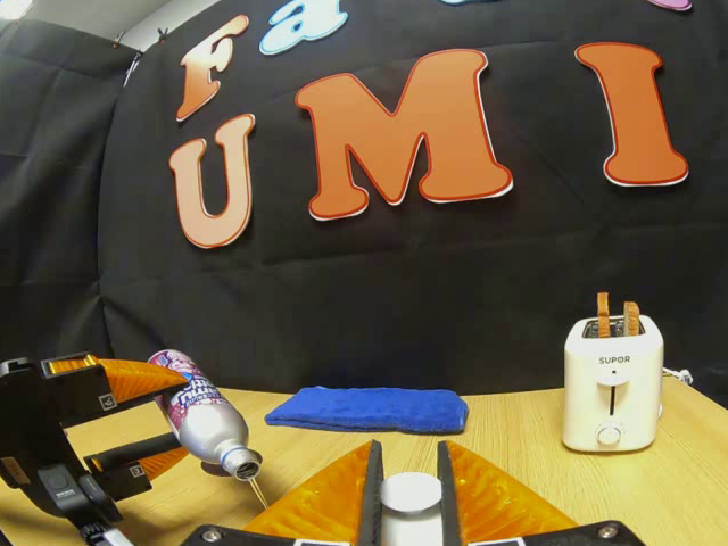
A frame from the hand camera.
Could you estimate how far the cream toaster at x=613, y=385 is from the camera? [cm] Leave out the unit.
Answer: 27
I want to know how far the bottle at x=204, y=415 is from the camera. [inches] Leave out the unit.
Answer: 9
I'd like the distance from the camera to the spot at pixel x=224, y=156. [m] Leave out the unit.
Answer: 0.69
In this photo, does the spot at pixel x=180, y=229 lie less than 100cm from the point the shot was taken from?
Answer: Yep.
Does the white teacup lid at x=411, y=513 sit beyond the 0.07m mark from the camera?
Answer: Yep.
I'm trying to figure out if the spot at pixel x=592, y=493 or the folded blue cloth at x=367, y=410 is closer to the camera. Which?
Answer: spot at pixel x=592, y=493
